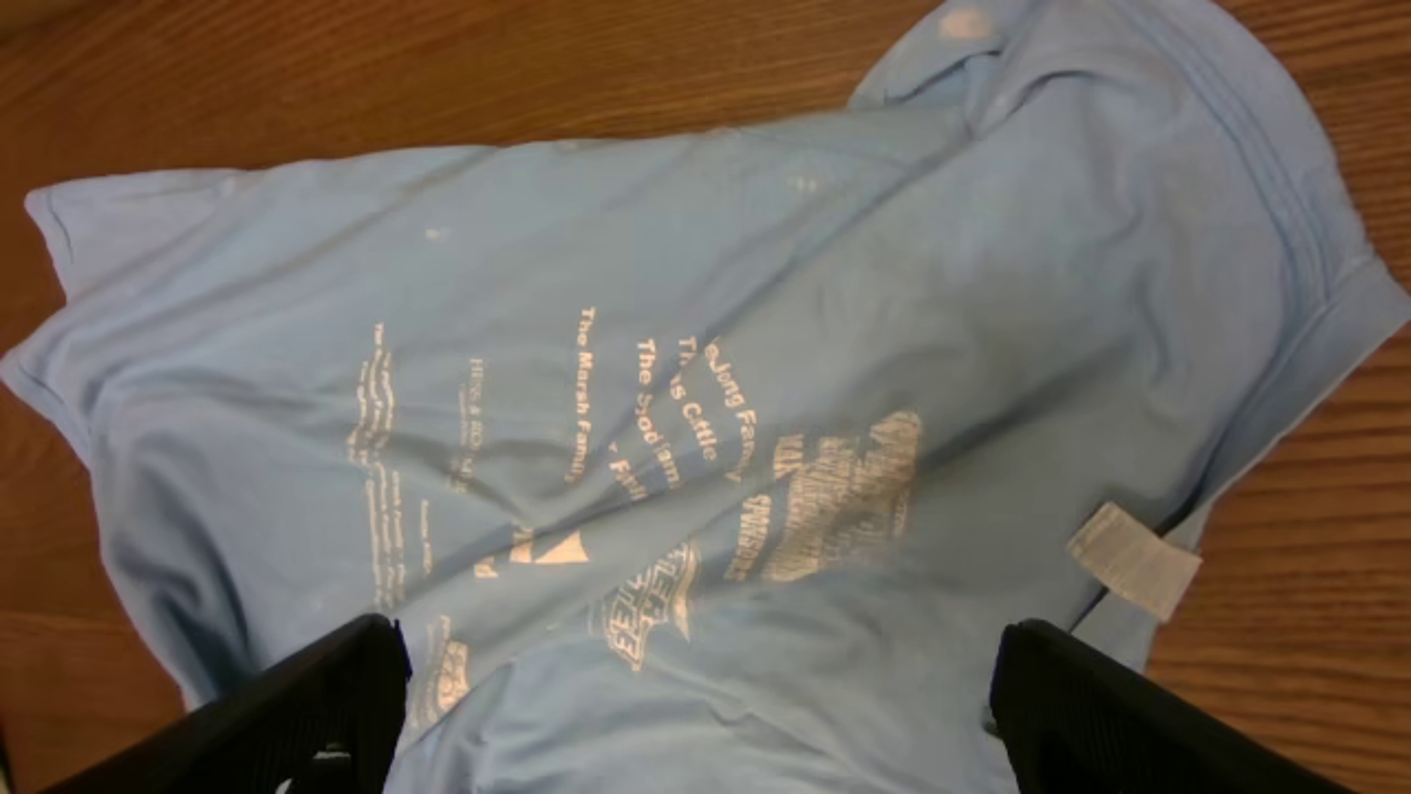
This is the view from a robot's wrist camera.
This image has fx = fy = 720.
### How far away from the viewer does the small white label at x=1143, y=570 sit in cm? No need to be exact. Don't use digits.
twenty-seven centimetres

